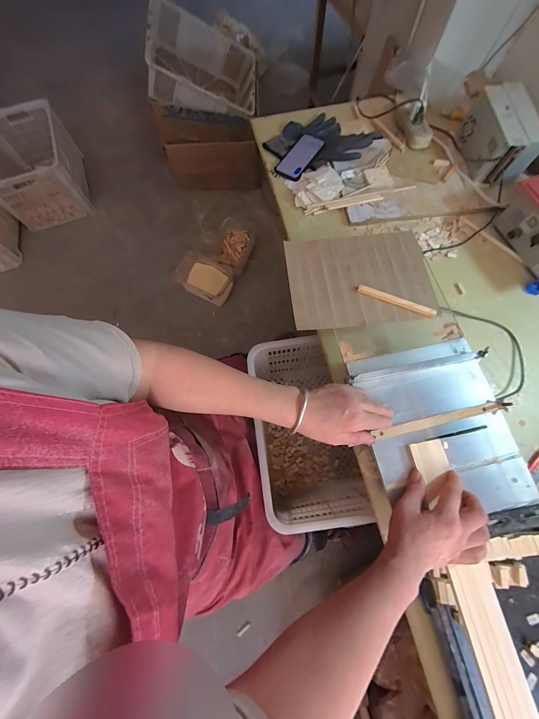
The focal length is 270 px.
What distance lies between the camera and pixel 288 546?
24.38 inches

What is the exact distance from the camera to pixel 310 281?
1.749ft

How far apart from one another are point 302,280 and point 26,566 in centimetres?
50.3

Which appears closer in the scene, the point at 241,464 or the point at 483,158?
the point at 241,464

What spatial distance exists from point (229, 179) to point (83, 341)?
1.665m

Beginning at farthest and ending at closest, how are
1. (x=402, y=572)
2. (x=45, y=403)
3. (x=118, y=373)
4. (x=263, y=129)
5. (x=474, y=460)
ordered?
(x=263, y=129) > (x=474, y=460) > (x=402, y=572) > (x=118, y=373) > (x=45, y=403)

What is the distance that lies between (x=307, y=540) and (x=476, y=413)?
491 mm

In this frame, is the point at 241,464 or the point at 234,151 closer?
the point at 241,464

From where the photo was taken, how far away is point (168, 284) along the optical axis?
4.423 feet

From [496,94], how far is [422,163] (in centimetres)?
20.1

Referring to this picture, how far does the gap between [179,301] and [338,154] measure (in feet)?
3.203

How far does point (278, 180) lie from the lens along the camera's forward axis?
28.42 inches

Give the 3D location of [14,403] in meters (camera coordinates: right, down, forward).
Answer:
(-0.166, 0.027, 0.181)

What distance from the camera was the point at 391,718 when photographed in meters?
0.776

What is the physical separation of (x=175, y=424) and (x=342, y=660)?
0.325 m

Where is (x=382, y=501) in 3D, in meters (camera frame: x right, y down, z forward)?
(0.205, 0.252, 0.511)

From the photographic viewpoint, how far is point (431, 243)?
648 millimetres

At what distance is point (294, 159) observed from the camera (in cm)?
71.9

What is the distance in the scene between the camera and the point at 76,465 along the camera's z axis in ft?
0.689

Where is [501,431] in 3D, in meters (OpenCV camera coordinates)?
(0.382, 0.113, 0.454)

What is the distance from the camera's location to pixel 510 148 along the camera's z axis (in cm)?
59.1

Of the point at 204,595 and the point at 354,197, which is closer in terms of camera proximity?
the point at 204,595

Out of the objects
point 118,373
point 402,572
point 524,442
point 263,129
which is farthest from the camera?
point 263,129
